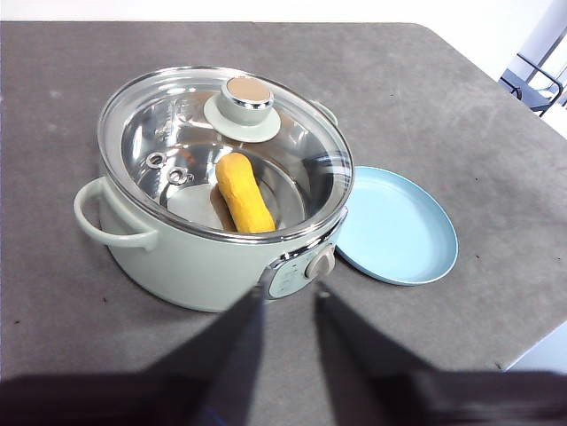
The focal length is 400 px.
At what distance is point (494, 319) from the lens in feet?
1.654

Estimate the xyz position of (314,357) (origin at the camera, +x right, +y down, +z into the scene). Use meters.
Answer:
(0.024, 0.146, 0.410)

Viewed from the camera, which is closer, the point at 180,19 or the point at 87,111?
the point at 87,111

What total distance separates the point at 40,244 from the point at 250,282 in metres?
0.228

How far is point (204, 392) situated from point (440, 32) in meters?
1.409

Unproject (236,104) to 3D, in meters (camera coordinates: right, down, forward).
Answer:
(-0.045, -0.092, 0.339)

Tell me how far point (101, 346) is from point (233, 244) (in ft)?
0.540

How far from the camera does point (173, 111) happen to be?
1.366 ft

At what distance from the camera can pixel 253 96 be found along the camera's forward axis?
13.58 inches

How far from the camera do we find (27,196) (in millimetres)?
443

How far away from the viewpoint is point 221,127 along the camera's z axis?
347 mm

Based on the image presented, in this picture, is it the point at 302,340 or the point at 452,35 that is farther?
the point at 452,35

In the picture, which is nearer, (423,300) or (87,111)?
(423,300)

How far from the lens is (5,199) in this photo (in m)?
0.433

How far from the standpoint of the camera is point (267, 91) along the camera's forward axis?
1.161 ft

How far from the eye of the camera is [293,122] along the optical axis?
1.509 ft

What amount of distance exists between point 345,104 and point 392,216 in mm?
278
